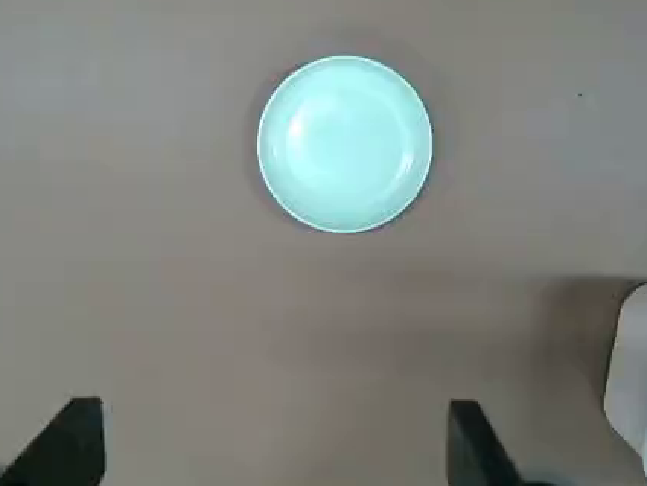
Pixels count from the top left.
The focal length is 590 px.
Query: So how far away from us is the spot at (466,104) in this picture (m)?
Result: 0.694m
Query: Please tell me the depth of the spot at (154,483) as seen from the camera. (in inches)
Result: 29.0in
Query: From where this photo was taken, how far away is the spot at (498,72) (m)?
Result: 0.692m
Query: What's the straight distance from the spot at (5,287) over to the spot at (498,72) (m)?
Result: 0.637m
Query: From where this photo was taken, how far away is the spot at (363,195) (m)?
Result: 0.688m
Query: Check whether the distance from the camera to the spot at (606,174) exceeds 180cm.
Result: no
